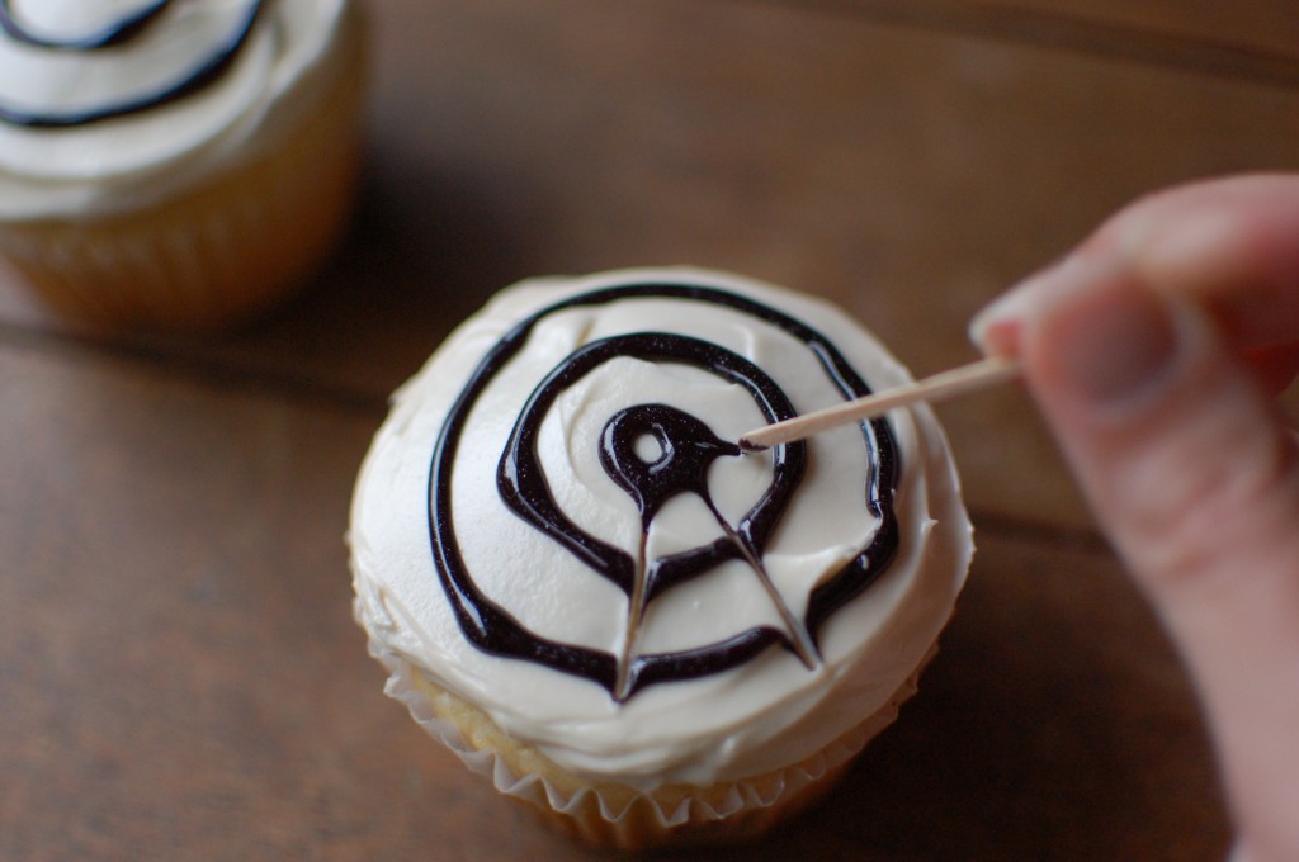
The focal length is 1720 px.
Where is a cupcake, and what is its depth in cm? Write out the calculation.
Position in the image: (656, 549)
Edges: (355, 507), (958, 591)
Size in pixels = sqrt((958 - 355)^2 + (591 - 507)^2) = 609 px
Real size ≈ 7.1 cm
Depth = focal length * real size / size in pixels = 1720 * 7.1 / 609 = 20.1 cm
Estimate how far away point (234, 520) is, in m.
0.251
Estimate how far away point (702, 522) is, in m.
0.198
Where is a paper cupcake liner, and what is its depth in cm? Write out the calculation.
Position in the image: (647, 809)
Edges: (386, 692), (826, 790)
Size in pixels = sqrt((826 - 386)^2 + (790 - 692)^2) = 451 px
Real size ≈ 5.4 cm
Depth = focal length * real size / size in pixels = 1720 * 5.4 / 451 = 20.6 cm
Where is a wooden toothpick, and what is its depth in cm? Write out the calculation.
Position in the image: (884, 402)
Edges: (740, 444), (1018, 364)
Size in pixels = sqrt((1018 - 740)^2 + (444 - 364)^2) = 289 px
Real size ≈ 3.1 cm
Depth = focal length * real size / size in pixels = 1720 * 3.1 / 289 = 18.4 cm
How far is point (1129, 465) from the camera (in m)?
0.170
